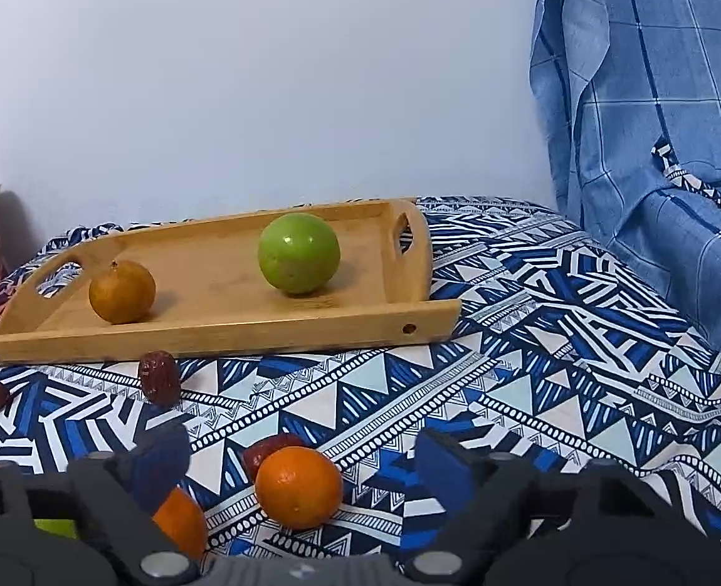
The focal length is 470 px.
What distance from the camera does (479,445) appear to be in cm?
21.4

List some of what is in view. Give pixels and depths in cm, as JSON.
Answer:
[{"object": "green apple", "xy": [298, 254], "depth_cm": 31.6}, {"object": "wooden tray", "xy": [359, 329], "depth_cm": 27.7}, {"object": "bright orange", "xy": [298, 487], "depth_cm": 16.9}]

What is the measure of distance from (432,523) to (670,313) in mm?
290

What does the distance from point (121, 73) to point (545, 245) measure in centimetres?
65.6

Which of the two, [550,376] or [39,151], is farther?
[39,151]

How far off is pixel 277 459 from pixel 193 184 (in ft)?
2.047

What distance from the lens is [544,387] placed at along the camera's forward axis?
0.814ft

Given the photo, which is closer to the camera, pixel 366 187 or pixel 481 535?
pixel 481 535

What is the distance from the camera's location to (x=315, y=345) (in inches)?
11.11

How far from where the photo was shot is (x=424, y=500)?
18.8 cm

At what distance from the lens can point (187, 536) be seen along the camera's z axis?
0.498 ft

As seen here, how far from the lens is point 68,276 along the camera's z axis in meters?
0.473

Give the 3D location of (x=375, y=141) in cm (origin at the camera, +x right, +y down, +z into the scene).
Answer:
(2.6, -22.8, 68.1)

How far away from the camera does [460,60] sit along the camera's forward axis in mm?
626

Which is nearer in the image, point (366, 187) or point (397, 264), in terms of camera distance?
point (397, 264)

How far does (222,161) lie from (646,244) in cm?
61.6

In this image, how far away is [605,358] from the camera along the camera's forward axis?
27.0 centimetres

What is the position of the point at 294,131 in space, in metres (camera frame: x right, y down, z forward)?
(-0.095, -0.244, 0.672)
